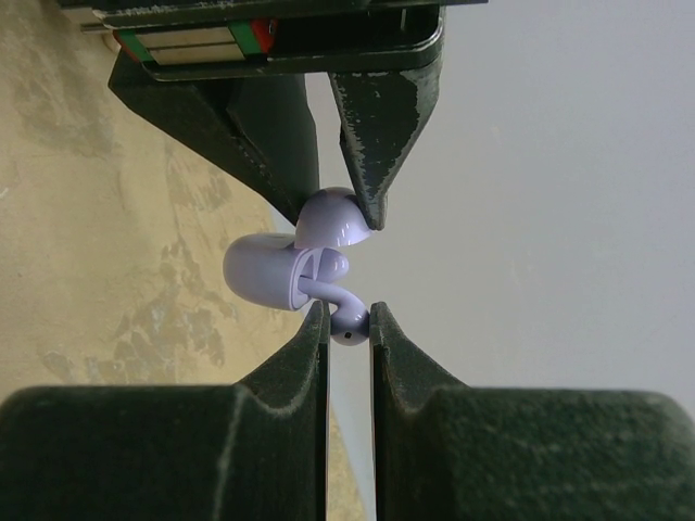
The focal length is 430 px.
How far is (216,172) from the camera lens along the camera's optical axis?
0.486 m

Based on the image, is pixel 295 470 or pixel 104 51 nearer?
pixel 295 470

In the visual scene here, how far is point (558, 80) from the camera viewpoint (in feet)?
1.542

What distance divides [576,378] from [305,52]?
22.07 inches

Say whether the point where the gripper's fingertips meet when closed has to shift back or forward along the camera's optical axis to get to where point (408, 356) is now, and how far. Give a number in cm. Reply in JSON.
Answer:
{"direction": "back", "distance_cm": 5.5}

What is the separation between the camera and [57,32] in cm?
33.2

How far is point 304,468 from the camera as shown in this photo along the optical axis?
0.063 metres

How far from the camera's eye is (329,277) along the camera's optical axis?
151mm

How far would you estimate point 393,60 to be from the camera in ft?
0.249

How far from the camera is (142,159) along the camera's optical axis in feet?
1.262

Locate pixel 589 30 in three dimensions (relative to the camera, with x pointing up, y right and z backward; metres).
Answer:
(0.252, 0.251, -0.451)

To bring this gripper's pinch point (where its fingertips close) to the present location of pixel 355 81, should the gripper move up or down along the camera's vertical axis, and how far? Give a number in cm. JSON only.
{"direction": "up", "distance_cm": 5.2}

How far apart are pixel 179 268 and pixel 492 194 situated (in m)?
0.361

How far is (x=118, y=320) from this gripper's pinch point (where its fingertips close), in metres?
0.250

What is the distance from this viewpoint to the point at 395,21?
0.245ft

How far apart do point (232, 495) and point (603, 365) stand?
57.8 centimetres

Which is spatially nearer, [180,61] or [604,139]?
[180,61]

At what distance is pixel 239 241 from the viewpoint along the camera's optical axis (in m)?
0.141

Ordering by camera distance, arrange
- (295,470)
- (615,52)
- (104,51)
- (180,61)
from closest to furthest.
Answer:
(295,470)
(180,61)
(104,51)
(615,52)

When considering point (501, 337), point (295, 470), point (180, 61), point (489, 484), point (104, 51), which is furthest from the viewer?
point (501, 337)

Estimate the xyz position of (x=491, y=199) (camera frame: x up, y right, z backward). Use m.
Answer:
(0.081, 0.166, -0.516)

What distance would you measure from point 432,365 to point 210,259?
1.268 ft

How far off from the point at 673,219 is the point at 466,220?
0.728 ft

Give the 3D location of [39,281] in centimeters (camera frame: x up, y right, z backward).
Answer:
(-1.0, -20.6, -27.5)

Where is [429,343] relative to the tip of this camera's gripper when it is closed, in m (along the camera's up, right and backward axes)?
(-0.088, 0.102, -0.426)

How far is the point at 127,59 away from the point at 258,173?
0.134ft

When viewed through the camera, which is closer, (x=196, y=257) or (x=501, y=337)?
(x=196, y=257)
